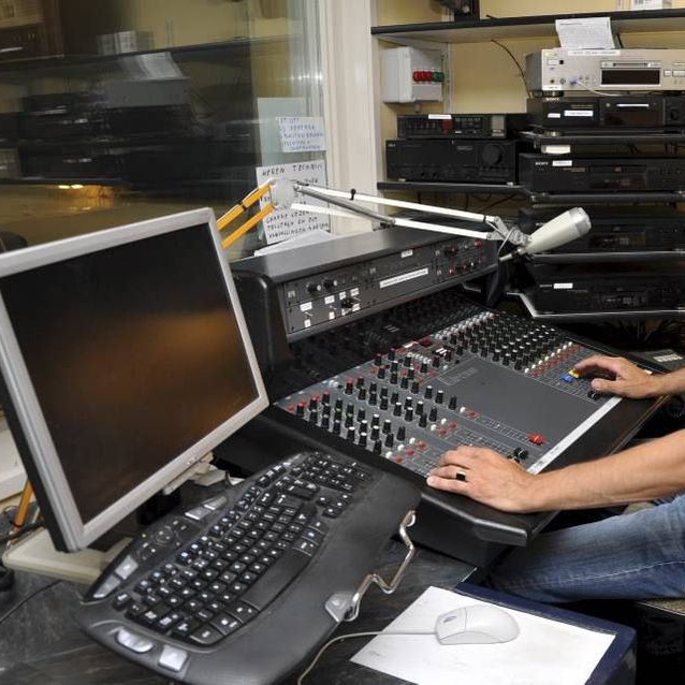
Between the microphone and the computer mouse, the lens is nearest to the computer mouse.
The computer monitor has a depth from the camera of 1.18 metres.
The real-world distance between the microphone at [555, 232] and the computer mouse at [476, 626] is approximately 0.63 metres.
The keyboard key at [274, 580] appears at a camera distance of 1.17 metres.
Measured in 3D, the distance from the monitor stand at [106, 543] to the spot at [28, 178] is 0.84 metres.
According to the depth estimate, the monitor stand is 1.31 metres from the camera.
